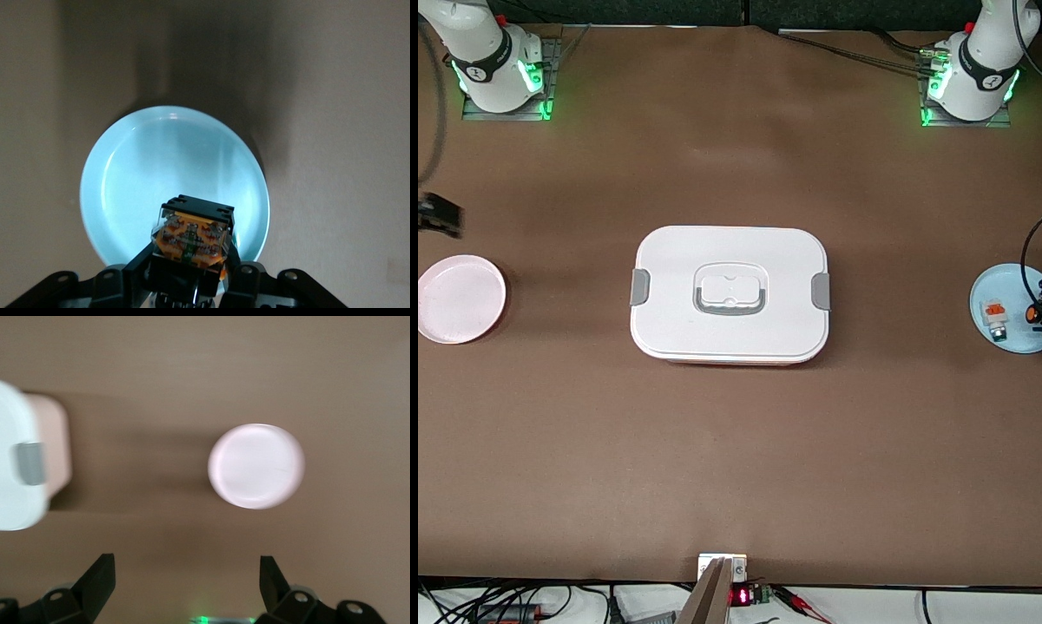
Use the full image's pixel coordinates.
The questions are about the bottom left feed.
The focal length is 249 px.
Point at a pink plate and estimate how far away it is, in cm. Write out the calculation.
Location: (256, 465)
Edge pixels: (208, 466), (304, 466)
Size in the image = 304 − 208 = 96 px
Real size ≈ 21.3 cm
Distance from the camera = focal length × real size ÷ size in the image = 249 × 21.3 ÷ 96 = 55.2 cm
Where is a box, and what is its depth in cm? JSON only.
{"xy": [22, 477], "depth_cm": 38.2}
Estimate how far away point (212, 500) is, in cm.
56.3
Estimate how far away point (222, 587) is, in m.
0.629
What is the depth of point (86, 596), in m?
0.115
